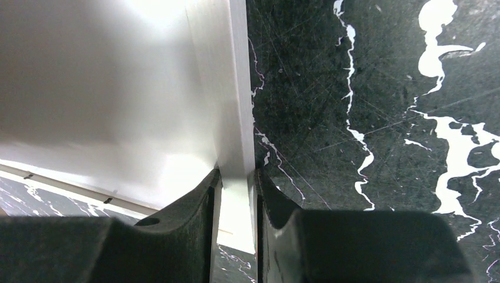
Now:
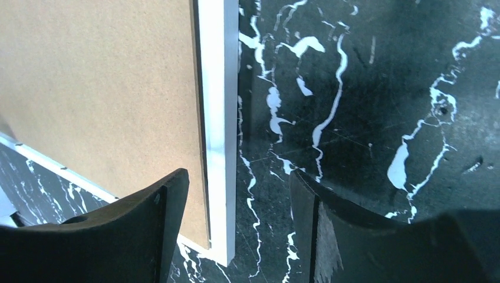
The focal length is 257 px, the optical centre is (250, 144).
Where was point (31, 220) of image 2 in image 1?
hidden
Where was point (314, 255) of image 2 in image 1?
on the gripper
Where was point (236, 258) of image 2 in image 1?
hidden
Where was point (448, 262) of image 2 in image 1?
on the gripper
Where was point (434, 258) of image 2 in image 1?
on the gripper
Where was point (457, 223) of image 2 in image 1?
on the gripper
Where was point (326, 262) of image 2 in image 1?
on the gripper
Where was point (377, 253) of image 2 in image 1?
on the gripper
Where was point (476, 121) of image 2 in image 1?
out of view
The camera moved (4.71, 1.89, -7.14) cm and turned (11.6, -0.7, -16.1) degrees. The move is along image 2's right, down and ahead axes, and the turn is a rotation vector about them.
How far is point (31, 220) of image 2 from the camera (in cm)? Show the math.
Match in image 1: hidden, so can't triangulate
Estimated depth: about 58.7 cm
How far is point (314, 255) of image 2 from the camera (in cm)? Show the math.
Match in image 1: it moves with the camera, so can't triangulate
Estimated depth: about 9.1 cm
